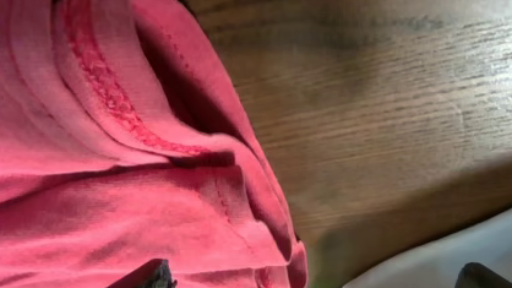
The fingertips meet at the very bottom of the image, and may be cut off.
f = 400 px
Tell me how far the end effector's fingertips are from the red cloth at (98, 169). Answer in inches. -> 2.6 in
